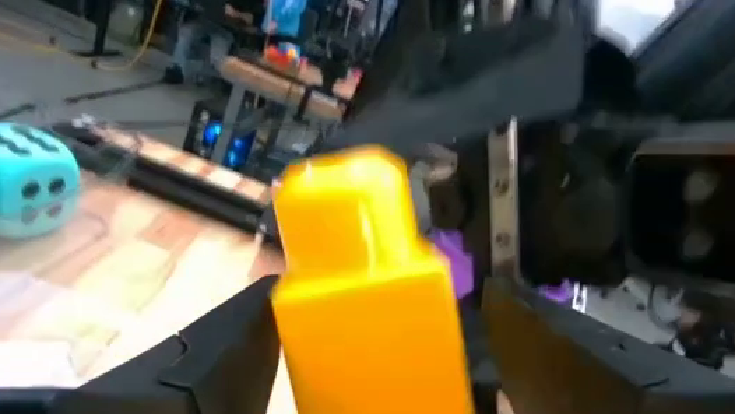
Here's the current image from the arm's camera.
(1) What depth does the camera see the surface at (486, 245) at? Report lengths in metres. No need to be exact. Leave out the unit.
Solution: 0.17
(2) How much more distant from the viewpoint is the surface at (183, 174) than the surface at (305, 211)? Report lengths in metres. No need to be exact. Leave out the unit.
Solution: 0.56
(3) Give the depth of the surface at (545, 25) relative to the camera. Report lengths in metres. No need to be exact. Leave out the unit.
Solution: 0.13
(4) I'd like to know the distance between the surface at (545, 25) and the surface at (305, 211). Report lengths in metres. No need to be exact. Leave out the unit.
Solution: 0.09
